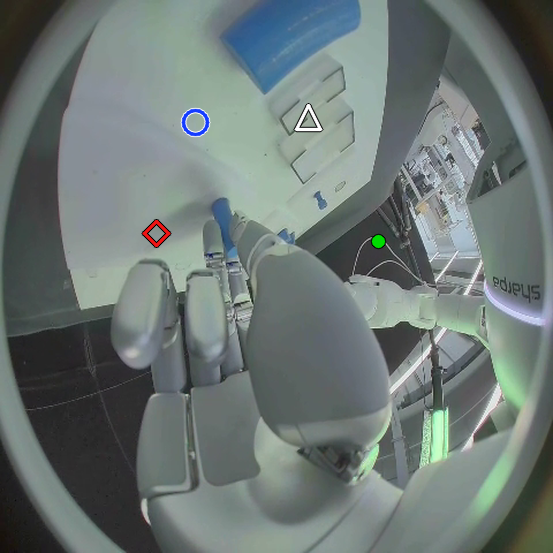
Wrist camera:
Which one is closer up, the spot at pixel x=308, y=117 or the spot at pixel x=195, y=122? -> spot at pixel x=195, y=122
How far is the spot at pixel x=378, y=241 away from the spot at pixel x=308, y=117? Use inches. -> 29.2
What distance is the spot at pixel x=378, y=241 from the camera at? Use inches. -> 25.4
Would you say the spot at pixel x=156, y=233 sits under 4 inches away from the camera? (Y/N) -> N
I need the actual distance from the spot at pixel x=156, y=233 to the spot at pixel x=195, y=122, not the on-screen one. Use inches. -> 3.6
